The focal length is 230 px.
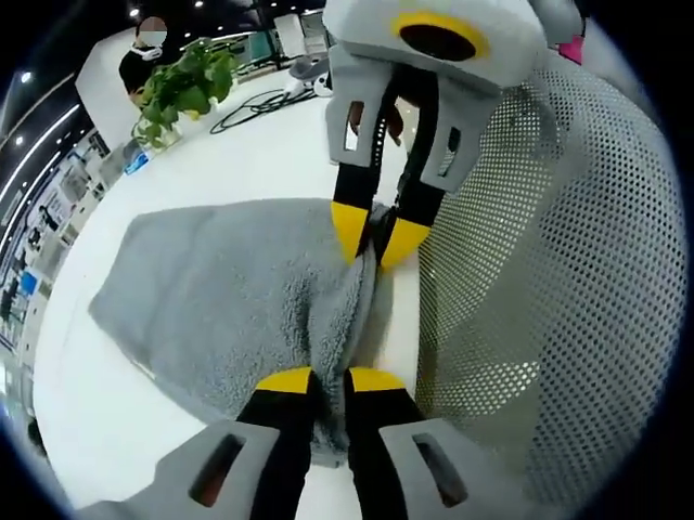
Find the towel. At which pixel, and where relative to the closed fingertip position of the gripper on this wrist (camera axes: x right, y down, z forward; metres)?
(233, 298), offset (-0.071, -0.027, 0.021)

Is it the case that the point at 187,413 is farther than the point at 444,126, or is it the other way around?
the point at 187,413

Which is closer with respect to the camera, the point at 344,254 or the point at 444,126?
the point at 444,126

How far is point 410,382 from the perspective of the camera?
0.115 m

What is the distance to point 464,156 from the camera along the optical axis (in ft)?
0.312

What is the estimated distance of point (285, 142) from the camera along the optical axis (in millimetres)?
306

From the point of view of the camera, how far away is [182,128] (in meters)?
0.489

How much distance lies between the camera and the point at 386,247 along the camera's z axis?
13.8 cm

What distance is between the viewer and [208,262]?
0.537 ft

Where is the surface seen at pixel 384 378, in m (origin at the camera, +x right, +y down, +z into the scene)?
(0.019, 0.051, 0.092)

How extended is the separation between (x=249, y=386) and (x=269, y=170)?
244 mm

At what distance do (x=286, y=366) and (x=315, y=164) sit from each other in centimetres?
22.1

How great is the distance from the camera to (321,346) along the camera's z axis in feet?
0.383

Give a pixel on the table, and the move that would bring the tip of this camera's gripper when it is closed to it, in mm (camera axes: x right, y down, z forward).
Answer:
(271, 152), offset (-97, -212, 171)

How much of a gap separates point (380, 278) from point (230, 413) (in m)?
0.131

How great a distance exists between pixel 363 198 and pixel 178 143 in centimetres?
76.0

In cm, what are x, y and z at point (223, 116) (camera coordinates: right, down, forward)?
(-37.0, -46.8, 55.0)

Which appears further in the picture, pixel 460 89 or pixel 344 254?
pixel 344 254

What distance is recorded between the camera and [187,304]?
0.148 m
